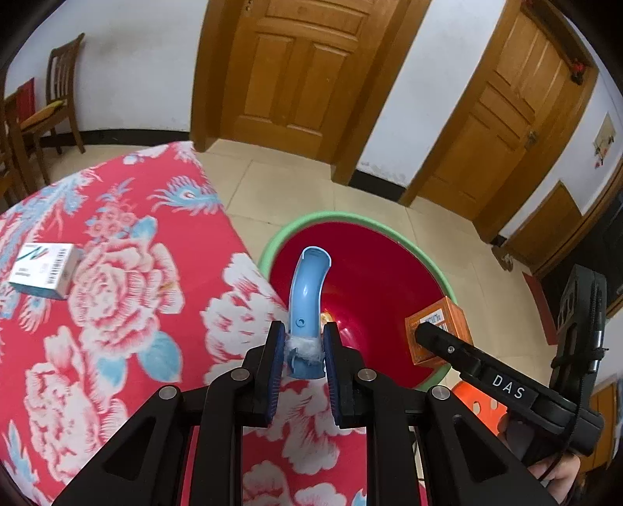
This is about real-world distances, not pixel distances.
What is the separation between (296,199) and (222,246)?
1011mm

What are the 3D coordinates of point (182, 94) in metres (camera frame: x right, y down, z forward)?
(-0.670, -0.937, 0.928)

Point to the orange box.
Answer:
(440, 323)

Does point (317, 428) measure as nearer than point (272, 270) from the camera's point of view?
Yes

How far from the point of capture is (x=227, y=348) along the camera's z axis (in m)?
0.158

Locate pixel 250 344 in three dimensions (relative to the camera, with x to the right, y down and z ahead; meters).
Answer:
(-0.040, 0.056, 0.164)

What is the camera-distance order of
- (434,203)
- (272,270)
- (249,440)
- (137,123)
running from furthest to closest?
(434,203), (137,123), (272,270), (249,440)

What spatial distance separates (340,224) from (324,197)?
97.2cm

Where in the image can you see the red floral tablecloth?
[117, 311]

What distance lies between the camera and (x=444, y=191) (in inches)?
58.98

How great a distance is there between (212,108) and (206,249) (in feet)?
4.383

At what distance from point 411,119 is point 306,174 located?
2.231 feet

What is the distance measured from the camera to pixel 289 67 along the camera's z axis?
38.69 inches

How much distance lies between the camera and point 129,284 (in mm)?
160

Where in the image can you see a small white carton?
(43, 271)

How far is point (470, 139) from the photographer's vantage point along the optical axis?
3.729 feet

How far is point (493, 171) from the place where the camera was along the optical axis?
1.273 meters

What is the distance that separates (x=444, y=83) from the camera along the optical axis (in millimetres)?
782

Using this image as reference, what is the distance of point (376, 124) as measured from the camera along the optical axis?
1.044 meters

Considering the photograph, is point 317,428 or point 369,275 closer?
point 317,428
